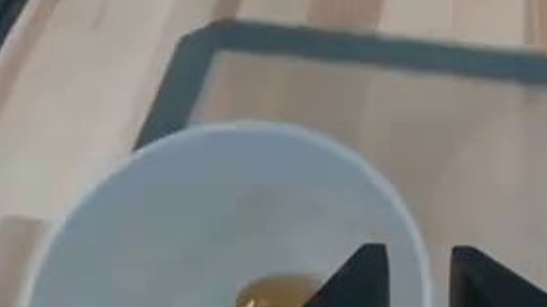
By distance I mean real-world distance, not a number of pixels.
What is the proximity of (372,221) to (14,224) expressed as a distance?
0.198m

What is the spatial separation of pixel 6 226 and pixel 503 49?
296mm

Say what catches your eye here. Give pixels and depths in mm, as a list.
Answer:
- bowl (215, 286): 308 mm

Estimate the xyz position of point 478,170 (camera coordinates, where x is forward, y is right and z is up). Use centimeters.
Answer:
(32.2, 11.0, -0.9)

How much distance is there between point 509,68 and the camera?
1.161ft

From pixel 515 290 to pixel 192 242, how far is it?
22.9 centimetres

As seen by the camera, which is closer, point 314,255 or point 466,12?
point 314,255

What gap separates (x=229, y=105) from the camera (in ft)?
1.216

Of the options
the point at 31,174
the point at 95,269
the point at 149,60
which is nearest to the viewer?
the point at 95,269

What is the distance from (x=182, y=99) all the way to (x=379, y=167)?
0.125 meters

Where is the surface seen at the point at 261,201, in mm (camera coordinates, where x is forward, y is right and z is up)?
(292, -4, -22)

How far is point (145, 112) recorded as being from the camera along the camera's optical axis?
0.377 meters

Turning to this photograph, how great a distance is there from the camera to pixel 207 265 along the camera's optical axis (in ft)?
1.007

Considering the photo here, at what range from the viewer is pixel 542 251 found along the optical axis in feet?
0.958

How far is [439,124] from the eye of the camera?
34.0 cm

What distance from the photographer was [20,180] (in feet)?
1.196

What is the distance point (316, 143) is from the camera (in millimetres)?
260

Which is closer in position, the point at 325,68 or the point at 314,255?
the point at 314,255
